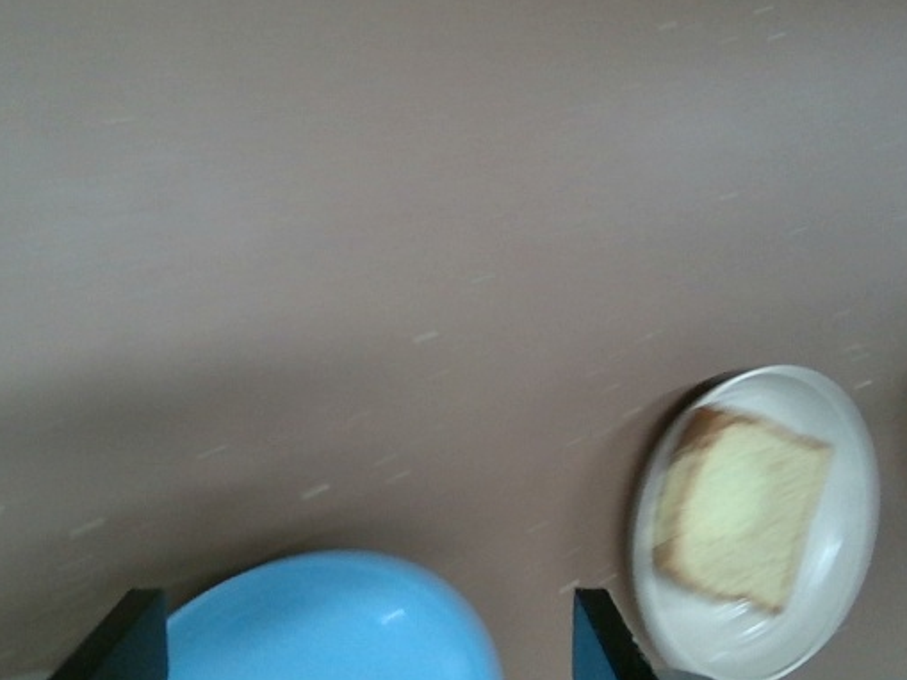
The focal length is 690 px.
* **the slice observed depth (m):** 0.42
* **planar fingertip move to the blue plate near (x=348, y=655) (m; count right and down as positive):** -0.02, +0.11
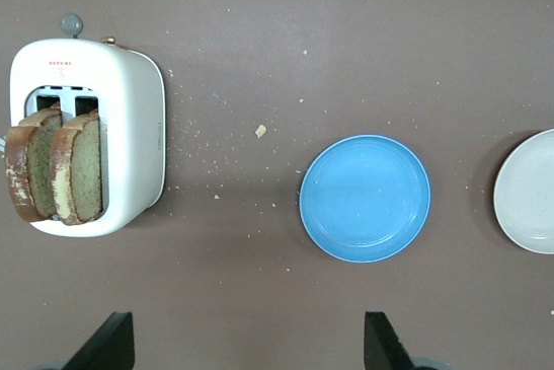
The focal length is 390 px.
* **the slice near (x=76, y=181) observed depth (m):** 0.38
* **planar fingertip move to the toaster (m; count right and down as positive):** -0.17, -0.14
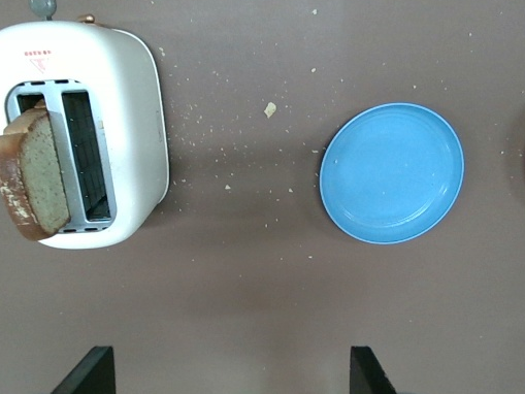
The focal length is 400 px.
* **the slice near (x=27, y=168) observed depth (m):** 0.33
* **planar fingertip move to the slice near (x=27, y=168) (m; use signs: + is right and down):** -0.18, -0.08
